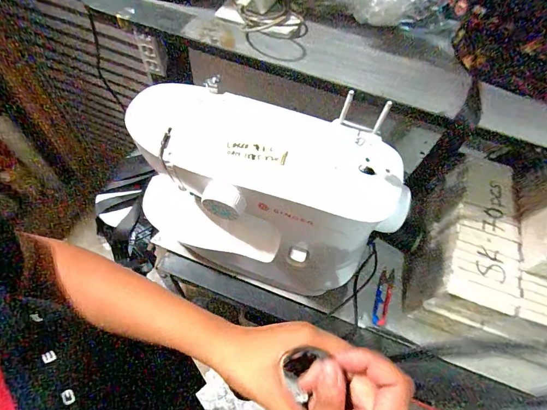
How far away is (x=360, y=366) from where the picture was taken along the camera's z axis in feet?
0.679

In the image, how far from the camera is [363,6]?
38.1 centimetres

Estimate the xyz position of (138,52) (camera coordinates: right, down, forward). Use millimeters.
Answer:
(-176, -200, 429)

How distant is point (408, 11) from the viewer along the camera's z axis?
380mm

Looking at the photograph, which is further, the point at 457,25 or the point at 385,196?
the point at 457,25

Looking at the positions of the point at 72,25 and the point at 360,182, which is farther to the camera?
the point at 72,25

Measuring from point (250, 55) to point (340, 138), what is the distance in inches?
6.00

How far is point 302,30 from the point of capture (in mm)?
426

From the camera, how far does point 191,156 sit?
1.185 ft

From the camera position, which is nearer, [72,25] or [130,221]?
[72,25]

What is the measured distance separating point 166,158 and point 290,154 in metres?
0.139

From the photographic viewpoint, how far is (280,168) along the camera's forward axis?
0.350 metres

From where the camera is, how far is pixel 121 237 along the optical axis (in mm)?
593

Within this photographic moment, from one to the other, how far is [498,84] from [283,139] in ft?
0.892

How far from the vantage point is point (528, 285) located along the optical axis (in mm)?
431

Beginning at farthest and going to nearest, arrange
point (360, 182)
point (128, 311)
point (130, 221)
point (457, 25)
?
1. point (130, 221)
2. point (457, 25)
3. point (360, 182)
4. point (128, 311)

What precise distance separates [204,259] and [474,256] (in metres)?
0.408

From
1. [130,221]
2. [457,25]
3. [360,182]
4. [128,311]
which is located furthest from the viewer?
[130,221]

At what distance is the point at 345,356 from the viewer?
211 mm

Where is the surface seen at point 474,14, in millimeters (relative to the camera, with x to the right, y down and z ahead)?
(237, -225, 386)

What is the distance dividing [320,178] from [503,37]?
0.907 ft

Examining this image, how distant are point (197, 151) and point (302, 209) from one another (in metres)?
0.132

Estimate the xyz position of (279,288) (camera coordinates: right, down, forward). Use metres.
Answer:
(0.010, 0.142, 0.554)
